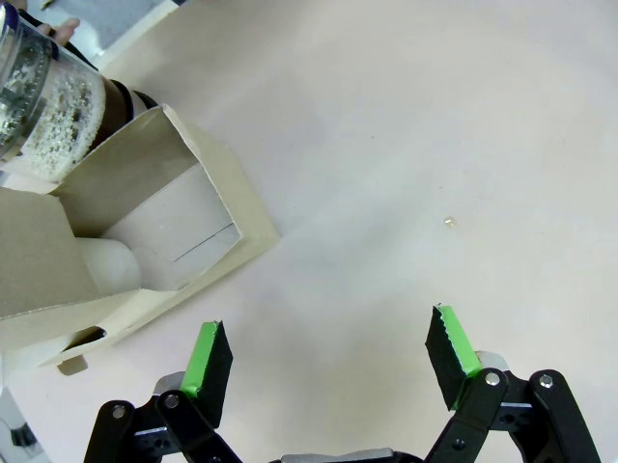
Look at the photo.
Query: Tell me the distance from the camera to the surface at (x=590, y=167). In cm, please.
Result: About 21.3 centimetres from the camera.
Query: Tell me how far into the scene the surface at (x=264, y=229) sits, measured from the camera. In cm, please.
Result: I'd say 21.5 centimetres.
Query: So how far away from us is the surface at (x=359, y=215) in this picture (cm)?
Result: The camera is 23.8 centimetres from the surface at (x=359, y=215).
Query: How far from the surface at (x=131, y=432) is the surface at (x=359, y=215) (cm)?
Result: Best guess: 19.4 centimetres.
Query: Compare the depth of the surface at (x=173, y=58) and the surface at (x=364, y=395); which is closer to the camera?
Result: The surface at (x=364, y=395) is in front.
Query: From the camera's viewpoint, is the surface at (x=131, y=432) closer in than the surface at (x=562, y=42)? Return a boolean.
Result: True
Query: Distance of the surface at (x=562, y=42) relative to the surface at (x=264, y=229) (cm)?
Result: I'd say 30.6 centimetres.
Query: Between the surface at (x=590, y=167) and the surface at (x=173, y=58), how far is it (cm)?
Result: 36.5 centimetres or so.
